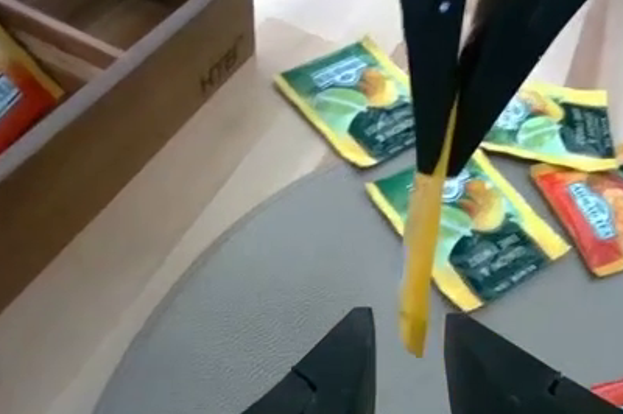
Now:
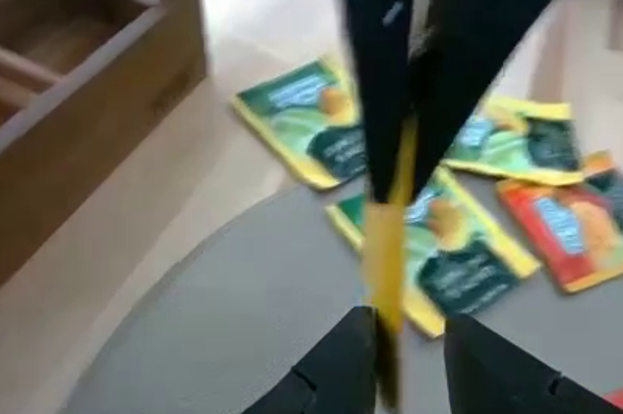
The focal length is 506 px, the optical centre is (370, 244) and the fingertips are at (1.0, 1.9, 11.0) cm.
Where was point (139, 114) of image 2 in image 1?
[190, 90]
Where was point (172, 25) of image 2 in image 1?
[223, 5]
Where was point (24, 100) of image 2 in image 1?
[88, 74]
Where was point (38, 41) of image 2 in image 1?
[95, 18]
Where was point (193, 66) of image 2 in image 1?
[240, 45]
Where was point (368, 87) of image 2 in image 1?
[416, 72]
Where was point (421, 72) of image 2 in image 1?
[468, 59]
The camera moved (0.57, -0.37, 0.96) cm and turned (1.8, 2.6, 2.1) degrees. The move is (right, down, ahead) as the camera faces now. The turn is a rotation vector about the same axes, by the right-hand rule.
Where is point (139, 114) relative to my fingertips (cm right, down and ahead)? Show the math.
Match in image 1: (190, 90)
Lens distortion: small
With the camera's turn undone = (190, 90) rotated by (-1.8, -2.6, -2.1) degrees = (160, 112)
Disparity in x = 160 - 139 = 21 px
Pixels from centre = 160 - 370 = -210 px
Depth = (focal length * move right - pixels from centre * move ahead) / disparity = (506 * 0.57 - (-210) * 0.96) / 21 = (288.42 - (-201.6)) / 21 = 490.02 / 21 = 23.3 cm
Right of the camera = (x - centre x) * depth / focal length = (139 - 370) * 23.3 / 506 = -10.6 cm
Down from the camera = (y - centre y) * depth / focal length = (114 - 244) * 23.3 / 506 = -6.0 cm
From the fingertips = (right, down, depth) - fingertips = (-10.6, -6.0, 23.3) - (1.0, 1.9, 11.0) = (-11.6, -7.9, 12.3) cm
Would closing now pinch that exact spot? no
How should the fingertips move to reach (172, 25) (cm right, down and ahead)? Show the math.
Match in image 1: (223, 5)
Lens distortion: small
With the camera's turn undone = (223, 5) rotated by (-1.8, -2.6, -2.1) degrees = (192, 27)
Disparity in x = 192 - 172 = 20 px
Pixels from centre = 192 - 370 = -178 px
Depth = (focal length * move right - pixels from centre * move ahead) / disparity = (506 * 0.57 - (-178) * 0.96) / 20 = (288.42 - (-170.88)) / 20 = 459.3 / 20 = 23.0 cm
Right of the camera: about -9.1 cm
Down from the camera: about -10.0 cm
From the fingertips = (right, down, depth) - fingertips = (-9.1, -10.0, 23.0) - (1.0, 1.9, 11.0) = (-10.1, -11.9, 12.0) cm
Would closing now pinch that exact spot? no
